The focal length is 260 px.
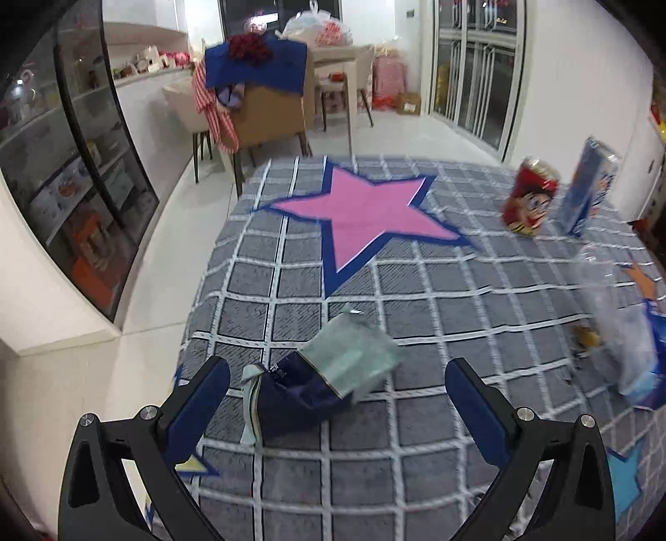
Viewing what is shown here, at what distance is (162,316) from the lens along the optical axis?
0.870 metres

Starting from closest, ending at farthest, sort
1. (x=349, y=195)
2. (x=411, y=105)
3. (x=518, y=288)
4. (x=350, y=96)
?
(x=518, y=288), (x=349, y=195), (x=350, y=96), (x=411, y=105)

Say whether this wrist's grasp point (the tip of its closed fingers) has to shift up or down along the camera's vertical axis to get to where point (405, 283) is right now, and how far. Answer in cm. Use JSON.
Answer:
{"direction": "up", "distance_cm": 3.7}

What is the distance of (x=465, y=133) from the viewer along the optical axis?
1.864m

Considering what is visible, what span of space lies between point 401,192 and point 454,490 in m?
0.303

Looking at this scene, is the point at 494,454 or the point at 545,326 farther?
the point at 545,326

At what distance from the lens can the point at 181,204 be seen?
4.470ft

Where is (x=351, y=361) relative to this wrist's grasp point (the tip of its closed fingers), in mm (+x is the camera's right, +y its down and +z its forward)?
(10, 9, 12)

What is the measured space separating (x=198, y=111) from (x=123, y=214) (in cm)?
74.4

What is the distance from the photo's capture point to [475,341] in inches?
6.75

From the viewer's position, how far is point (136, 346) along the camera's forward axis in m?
0.781

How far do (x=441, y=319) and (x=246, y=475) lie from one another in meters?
0.177

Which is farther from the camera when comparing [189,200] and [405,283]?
[189,200]

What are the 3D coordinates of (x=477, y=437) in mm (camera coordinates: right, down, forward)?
(50, 53, 69)

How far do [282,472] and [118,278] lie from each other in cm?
121.7

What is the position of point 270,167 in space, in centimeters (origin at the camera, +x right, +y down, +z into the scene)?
(-9.7, -17.7, 34.7)

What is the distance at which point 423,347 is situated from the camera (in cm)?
17.3

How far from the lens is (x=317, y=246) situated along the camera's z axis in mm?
241

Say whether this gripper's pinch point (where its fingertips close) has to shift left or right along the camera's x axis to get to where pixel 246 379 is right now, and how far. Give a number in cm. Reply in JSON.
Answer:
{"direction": "left", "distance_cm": 5.1}

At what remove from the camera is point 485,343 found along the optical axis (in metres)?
0.169

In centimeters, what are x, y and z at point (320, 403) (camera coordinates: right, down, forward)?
(-0.8, 6.3, 12.7)

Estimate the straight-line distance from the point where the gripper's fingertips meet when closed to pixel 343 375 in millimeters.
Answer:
17

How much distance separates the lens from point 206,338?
6.82 inches

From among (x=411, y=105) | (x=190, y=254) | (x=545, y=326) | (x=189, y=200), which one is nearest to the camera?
(x=545, y=326)

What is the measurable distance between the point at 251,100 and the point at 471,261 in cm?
83.9

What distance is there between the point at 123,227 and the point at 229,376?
1.351 meters

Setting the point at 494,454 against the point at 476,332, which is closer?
the point at 494,454
